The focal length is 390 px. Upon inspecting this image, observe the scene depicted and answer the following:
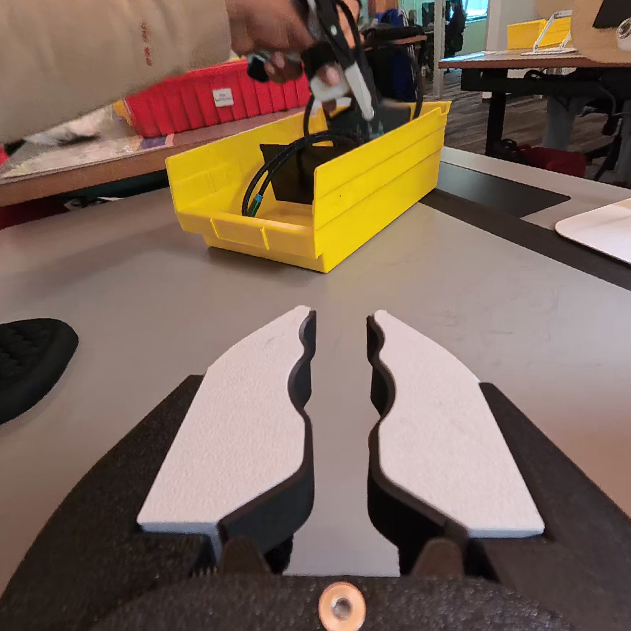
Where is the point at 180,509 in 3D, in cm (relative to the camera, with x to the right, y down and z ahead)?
(-2.2, 3.3, 6.5)

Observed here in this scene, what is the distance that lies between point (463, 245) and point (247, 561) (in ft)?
1.29

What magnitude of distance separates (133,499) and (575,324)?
11.85 inches

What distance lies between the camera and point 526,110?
4.14 meters

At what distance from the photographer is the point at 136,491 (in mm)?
68

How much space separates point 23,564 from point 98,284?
45.0cm

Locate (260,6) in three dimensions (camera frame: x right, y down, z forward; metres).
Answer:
(-0.052, -0.307, 0.415)

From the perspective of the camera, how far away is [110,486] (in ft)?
0.23

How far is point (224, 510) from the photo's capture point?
6.4 centimetres

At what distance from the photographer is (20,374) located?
0.985 feet

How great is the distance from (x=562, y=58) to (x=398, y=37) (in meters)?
1.97

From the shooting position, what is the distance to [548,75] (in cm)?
169.3

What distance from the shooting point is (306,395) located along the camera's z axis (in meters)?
0.10

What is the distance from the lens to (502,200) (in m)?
0.47

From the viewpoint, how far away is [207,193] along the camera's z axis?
19.18 inches

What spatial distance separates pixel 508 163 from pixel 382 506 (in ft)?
2.12

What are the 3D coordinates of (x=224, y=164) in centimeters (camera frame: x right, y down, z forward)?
(-10.8, -18.1, 49.7)
